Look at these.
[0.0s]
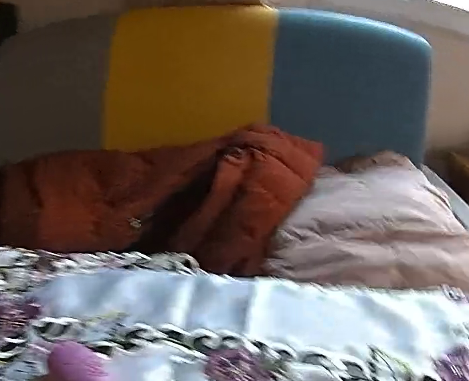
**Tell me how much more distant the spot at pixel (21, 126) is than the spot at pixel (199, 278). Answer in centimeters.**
52.2 cm

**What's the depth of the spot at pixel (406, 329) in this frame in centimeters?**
36.3 cm

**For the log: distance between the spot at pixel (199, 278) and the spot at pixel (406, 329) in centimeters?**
22.4 cm

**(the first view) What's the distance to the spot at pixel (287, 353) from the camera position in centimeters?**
32.8 cm

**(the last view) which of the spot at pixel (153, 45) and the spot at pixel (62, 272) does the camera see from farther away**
the spot at pixel (153, 45)

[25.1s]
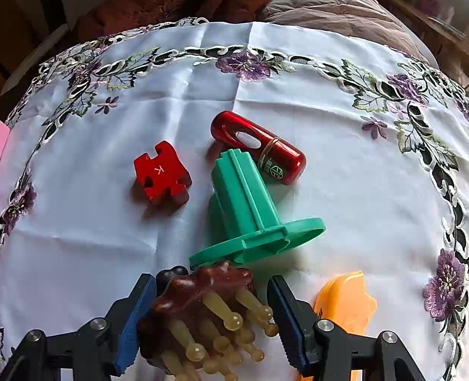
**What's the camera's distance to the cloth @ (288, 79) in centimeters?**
21.0 cm

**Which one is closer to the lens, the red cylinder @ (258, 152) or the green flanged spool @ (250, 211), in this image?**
the green flanged spool

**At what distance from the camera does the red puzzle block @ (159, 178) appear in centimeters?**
14.6 cm

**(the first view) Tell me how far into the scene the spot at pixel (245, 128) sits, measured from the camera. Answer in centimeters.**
78.0 cm

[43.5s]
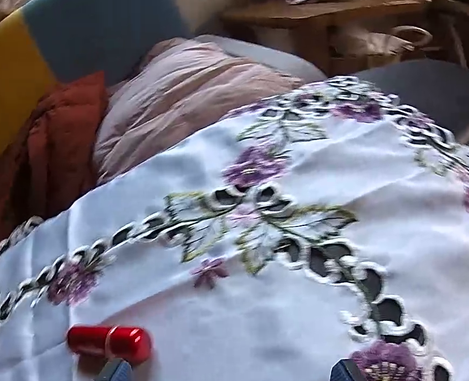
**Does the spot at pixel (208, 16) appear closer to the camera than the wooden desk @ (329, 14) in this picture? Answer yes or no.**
no

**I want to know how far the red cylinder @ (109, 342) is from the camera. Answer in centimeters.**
19.4 cm

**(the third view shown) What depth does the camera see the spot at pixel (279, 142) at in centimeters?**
34.4 cm

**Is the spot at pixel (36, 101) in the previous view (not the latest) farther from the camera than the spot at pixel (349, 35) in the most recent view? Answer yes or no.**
no

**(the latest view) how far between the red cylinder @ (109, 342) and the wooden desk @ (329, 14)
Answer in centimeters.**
80.1 cm

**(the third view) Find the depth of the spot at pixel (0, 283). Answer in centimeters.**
31.7 cm

